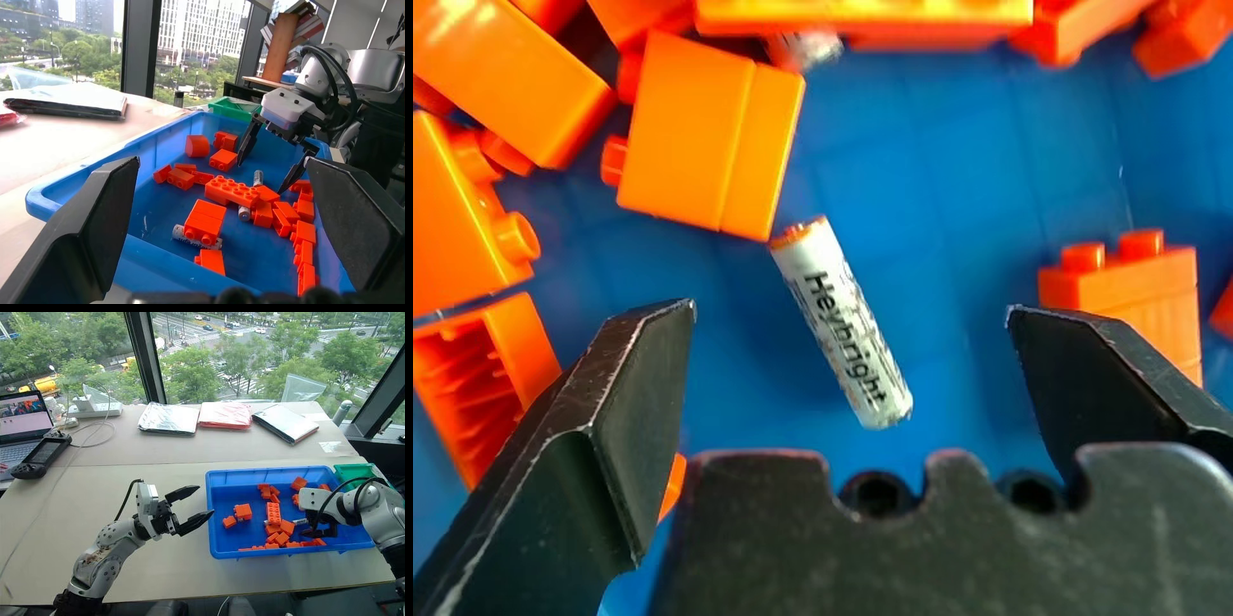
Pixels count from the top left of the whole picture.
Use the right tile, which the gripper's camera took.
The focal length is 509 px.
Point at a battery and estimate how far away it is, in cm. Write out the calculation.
Location: (841, 321)
Endpoints: (793, 226), (893, 425)
Size in the image = √((893 - 793)² + (425 - 226)²) = 223 px
Actual size ≈ 5.1 cm
Depth = focal length · actual size / size in the image = 509 · 5.1 / 223 = 11.6 cm
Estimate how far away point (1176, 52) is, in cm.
11.1
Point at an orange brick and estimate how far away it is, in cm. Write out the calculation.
Location: (708, 135)
Endpoints: (688, 224), (729, 53)
Size in the image = √((729 - 688)² + (224 - 53)²) = 176 px
Actual size ≈ 3.3 cm
Depth = focal length · actual size / size in the image = 509 · 3.3 / 176 = 9.5 cm
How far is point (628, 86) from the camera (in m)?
0.098
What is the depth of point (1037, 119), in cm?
12.2
